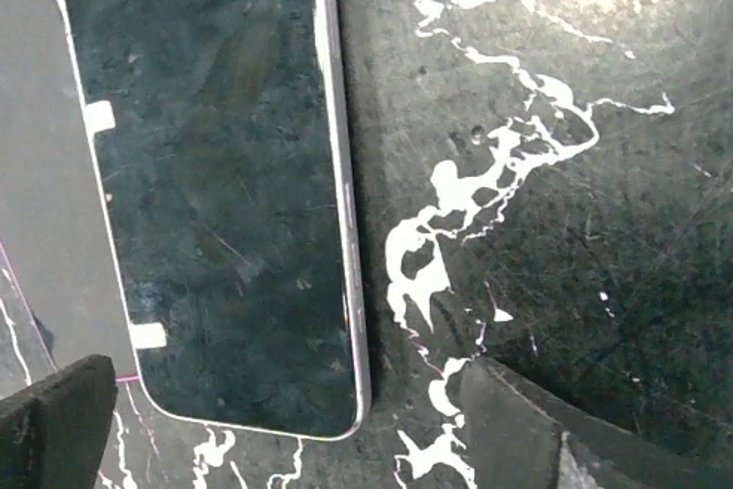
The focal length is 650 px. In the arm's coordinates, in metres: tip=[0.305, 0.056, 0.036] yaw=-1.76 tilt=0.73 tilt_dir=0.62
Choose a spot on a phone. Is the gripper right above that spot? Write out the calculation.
Phone: at (198, 11)
Going straight down, the gripper lands at: (319, 347)
Error right in the image ≈ -0.030 m
Error up in the image ≈ 0.078 m
Image right, in the arm's axes = (cos(yaw), sin(yaw)) = (cos(-1.76), sin(-1.76)) = (-0.188, -0.982)
Image up, in the arm's axes = (-sin(yaw), cos(yaw)) = (0.982, -0.188)
Move = error right × image right + error up × image up = -0.030 × (-0.188, -0.982) + 0.078 × (0.982, -0.188) = (0.082, 0.015) m
Goal = tip + move = (0.305, 0.056) + (0.082, 0.015) = (0.387, 0.071) m
Length of the move = √(0.082² + 0.015²) = 0.083 m
Lined up (within 0.02 m)? 0.083 ≥ 0.02, so no
